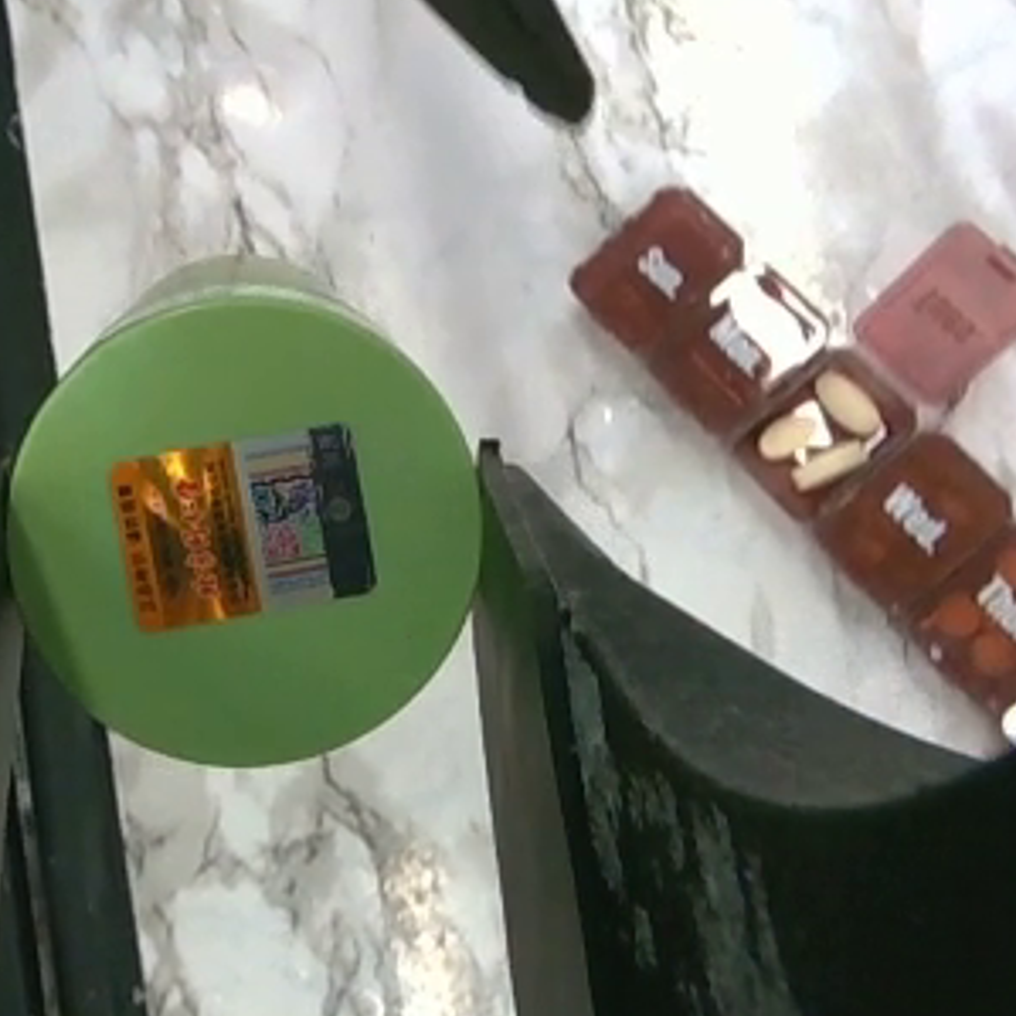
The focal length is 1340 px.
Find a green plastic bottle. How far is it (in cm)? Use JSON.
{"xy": [246, 531], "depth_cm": 13.6}
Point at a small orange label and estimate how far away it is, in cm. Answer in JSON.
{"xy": [178, 501], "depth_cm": 13.5}
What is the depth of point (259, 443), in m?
0.14
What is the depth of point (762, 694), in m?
0.08
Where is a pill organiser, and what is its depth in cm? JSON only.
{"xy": [813, 416], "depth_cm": 33.1}
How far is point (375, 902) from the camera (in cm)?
35.1
